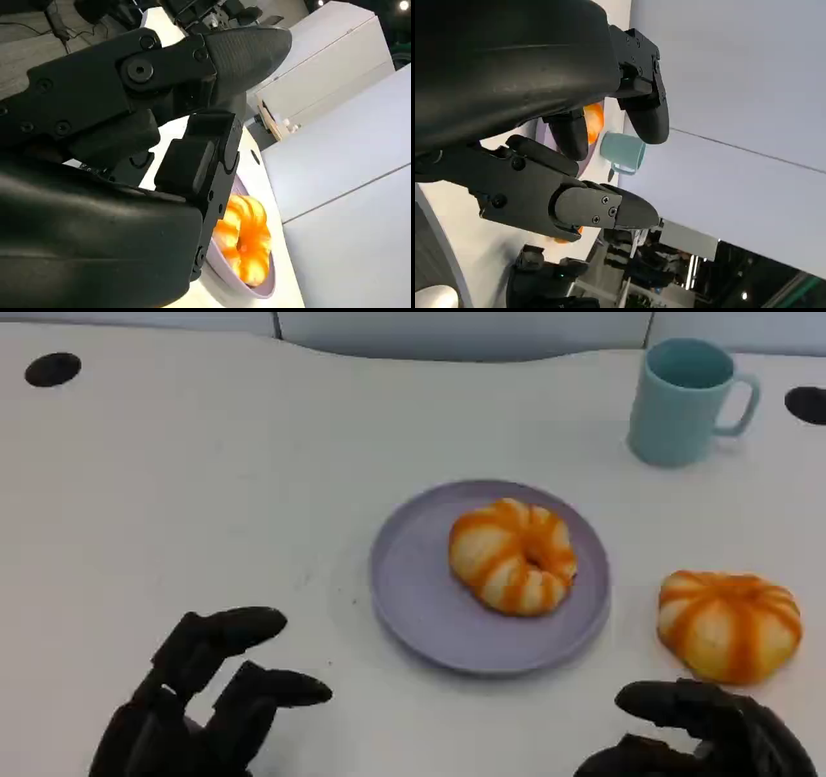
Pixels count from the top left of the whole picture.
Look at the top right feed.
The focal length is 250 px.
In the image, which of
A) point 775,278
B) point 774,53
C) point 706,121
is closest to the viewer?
point 774,53

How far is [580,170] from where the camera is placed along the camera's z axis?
463 mm

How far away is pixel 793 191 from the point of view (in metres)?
0.678

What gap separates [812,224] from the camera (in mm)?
710

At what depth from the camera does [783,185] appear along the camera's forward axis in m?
0.679

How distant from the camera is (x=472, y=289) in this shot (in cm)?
29.2

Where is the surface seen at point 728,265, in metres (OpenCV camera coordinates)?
(1.726, 1.840, 4.162)

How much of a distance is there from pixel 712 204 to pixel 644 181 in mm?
233

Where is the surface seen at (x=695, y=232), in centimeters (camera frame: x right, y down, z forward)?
(48.8, 53.4, 172.9)

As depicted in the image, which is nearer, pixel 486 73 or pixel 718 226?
pixel 486 73

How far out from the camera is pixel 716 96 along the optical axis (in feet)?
2.043

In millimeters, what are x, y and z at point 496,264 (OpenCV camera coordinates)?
(-166, 144, 327)

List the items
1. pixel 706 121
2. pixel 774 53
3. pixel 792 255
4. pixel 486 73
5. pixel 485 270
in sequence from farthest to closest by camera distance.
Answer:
pixel 792 255, pixel 706 121, pixel 774 53, pixel 485 270, pixel 486 73

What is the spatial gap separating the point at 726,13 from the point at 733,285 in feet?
15.834

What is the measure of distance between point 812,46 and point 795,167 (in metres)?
0.296

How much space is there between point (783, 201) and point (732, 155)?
20.2cm

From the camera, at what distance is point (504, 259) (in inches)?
13.47

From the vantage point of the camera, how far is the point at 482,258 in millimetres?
294

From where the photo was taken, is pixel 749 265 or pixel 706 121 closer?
pixel 706 121

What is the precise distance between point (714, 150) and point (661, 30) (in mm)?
345

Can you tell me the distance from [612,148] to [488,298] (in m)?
0.382

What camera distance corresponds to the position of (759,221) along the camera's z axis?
777mm
